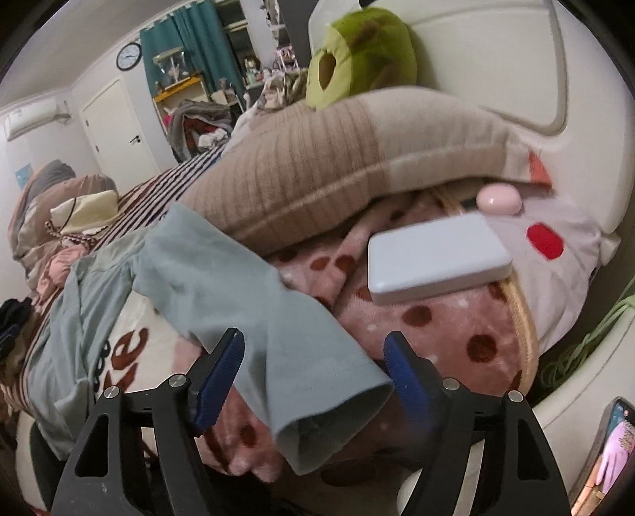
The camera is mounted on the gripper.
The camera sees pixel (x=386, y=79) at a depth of 10 inches.
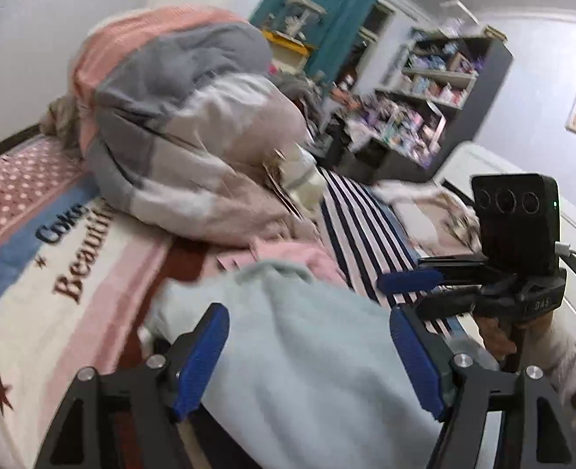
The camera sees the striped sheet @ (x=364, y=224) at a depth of 40 inches.
